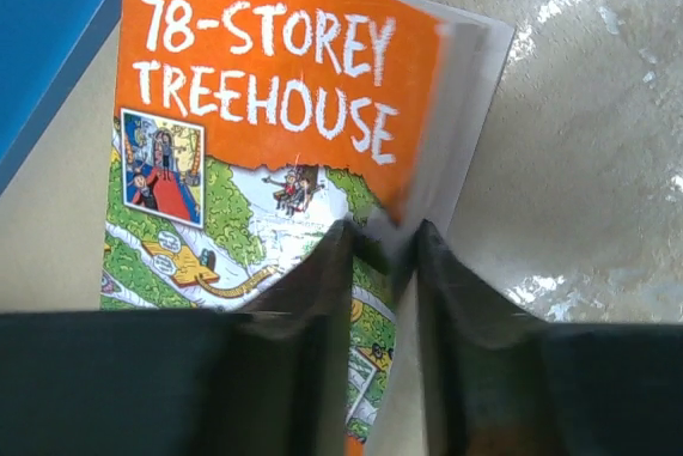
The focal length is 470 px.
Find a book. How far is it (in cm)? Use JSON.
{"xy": [294, 97], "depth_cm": 12.9}
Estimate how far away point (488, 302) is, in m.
0.084
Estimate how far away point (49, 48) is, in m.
0.195
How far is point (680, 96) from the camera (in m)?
0.128
